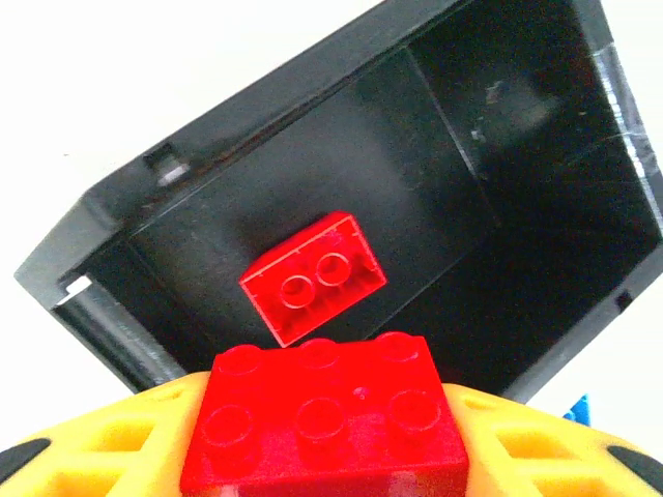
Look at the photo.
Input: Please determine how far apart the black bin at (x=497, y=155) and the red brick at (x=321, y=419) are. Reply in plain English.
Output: 15 centimeters or so.
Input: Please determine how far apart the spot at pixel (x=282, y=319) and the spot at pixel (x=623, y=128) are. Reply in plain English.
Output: 13 centimeters or so.
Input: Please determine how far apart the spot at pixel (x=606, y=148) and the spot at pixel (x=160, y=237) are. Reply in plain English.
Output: 16 centimeters or so.
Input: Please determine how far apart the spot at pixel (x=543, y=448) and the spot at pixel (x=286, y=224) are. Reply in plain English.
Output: 12 centimeters or so.
